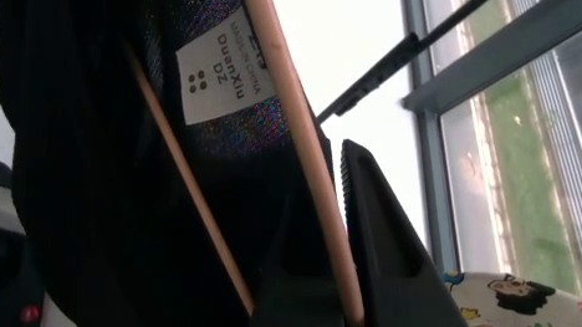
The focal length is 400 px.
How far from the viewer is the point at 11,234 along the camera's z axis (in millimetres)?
803

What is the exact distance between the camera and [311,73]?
5.757ft

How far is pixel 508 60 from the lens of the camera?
60.71 inches

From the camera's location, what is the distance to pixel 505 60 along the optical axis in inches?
60.91

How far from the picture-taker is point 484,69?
5.299 feet

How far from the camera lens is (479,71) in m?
1.629
